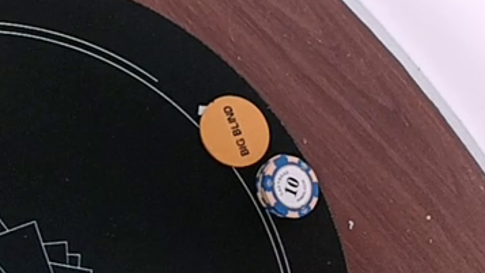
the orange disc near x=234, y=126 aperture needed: 49 mm
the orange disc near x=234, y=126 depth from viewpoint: 300 mm
